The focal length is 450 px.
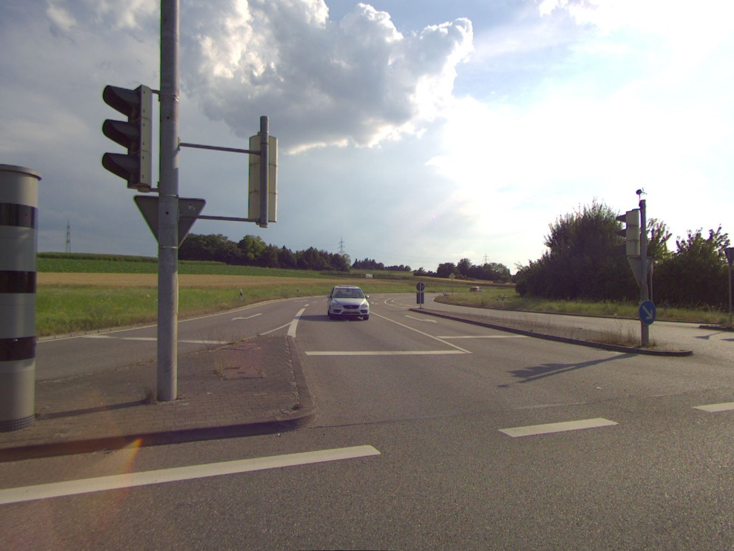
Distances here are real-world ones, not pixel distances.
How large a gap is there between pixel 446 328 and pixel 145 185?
1178 centimetres

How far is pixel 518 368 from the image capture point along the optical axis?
8180 mm

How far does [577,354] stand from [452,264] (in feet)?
141

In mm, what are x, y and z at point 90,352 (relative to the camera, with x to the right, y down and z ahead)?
(-5510, 1476, 8764)

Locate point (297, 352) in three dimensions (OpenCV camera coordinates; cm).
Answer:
(-145, 155, 935)

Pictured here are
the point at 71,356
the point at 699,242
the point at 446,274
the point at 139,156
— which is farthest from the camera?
the point at 446,274

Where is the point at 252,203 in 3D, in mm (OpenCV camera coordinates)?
(-1536, -920, 5962)

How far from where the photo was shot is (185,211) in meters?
5.55

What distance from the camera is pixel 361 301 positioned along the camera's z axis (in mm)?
20467

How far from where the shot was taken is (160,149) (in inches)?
207

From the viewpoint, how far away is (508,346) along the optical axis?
11.2 meters

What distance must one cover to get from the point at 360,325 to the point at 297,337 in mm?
4091

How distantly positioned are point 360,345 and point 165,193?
6.34m

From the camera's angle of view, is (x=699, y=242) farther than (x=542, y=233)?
No

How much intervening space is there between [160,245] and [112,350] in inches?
200

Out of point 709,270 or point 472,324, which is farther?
point 709,270

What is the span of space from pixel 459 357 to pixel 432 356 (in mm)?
537

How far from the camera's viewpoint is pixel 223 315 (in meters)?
18.9

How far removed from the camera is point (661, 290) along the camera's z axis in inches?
1370

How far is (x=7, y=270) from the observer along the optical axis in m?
4.07

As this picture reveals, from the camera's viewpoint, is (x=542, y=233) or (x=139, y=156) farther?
(x=542, y=233)

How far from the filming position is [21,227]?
4.18 meters

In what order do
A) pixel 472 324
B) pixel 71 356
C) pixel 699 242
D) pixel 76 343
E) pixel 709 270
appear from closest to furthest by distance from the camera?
pixel 71 356, pixel 76 343, pixel 472 324, pixel 709 270, pixel 699 242
